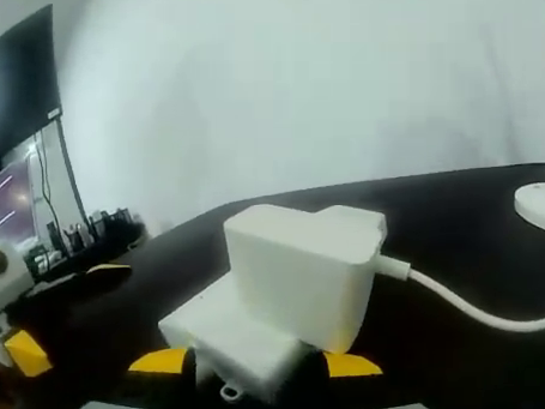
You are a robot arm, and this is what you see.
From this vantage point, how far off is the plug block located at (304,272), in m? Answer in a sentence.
In camera coordinates, the plug block located at (304,272) has a depth of 0.088m.
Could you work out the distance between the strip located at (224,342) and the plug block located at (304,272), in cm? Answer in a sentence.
The plug block located at (304,272) lies at a distance from the strip located at (224,342) of about 5.8cm.
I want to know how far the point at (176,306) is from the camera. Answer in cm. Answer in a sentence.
In this image, the depth of the point at (176,306) is roughly 21.3cm.
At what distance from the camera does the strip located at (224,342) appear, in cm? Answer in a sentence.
Looking through the camera, the strip located at (224,342) is about 10.8cm away.
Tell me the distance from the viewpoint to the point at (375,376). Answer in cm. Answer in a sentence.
Seen from the camera, the point at (375,376) lies at a depth of 7.4cm.
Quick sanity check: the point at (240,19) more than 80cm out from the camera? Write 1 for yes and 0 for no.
0
